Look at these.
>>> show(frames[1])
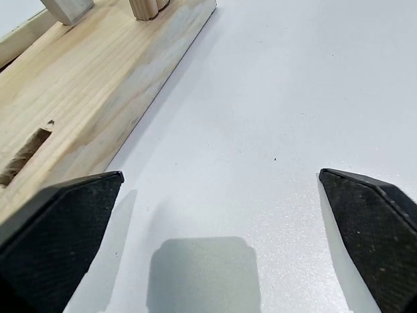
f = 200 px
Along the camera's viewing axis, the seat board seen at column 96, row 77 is 14.7 cm out.
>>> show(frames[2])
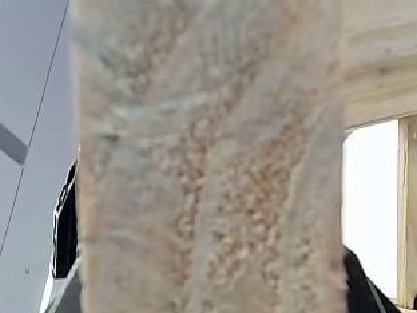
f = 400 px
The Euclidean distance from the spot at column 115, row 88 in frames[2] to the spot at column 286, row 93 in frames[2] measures 2.5 cm.
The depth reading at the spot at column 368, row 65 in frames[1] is 14.3 cm.
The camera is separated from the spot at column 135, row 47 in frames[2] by 6.4 cm.
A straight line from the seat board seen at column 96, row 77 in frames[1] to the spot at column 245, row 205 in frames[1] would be 13.3 cm long.
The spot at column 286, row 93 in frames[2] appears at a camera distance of 6.2 cm.
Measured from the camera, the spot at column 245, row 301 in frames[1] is 8.4 cm away.
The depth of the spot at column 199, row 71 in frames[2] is 6.2 cm.
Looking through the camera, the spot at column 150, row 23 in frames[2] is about 6.4 cm away.
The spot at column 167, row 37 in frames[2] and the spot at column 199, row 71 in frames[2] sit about 0.7 cm from each other.
